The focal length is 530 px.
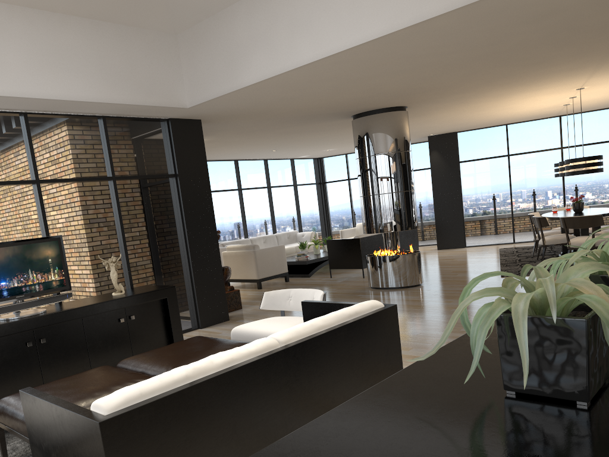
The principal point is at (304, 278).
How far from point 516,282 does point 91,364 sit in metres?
5.03

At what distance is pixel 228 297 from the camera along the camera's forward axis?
7909 mm

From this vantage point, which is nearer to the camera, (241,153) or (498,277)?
(498,277)

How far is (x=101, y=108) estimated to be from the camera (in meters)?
5.65

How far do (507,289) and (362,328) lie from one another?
2.19 meters

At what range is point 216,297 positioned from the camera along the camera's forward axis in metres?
7.16

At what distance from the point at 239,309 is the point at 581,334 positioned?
7377 mm

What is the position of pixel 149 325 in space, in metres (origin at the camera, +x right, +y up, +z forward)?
(-1.69, -0.51, 5.74)

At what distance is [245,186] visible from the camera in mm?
12871

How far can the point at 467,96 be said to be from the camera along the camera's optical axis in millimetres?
7684

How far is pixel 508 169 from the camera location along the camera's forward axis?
12043 mm

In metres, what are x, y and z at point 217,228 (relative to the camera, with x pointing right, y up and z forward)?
(-2.03, 1.17, 12.25)

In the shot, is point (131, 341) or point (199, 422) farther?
point (131, 341)

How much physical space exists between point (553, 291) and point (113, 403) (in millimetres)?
1740

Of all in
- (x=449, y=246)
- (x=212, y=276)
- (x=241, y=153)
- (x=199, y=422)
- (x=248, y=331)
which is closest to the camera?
(x=199, y=422)

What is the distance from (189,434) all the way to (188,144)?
5.27 metres

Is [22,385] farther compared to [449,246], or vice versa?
[449,246]

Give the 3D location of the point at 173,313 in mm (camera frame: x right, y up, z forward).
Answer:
(-1464, -385, 5863)

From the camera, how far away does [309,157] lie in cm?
1429

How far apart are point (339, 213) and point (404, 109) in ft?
23.3

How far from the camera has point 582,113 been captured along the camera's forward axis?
1139cm

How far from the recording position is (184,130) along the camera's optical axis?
6.77 m

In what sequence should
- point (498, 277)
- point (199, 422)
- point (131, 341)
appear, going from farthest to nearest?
point (498, 277) → point (131, 341) → point (199, 422)
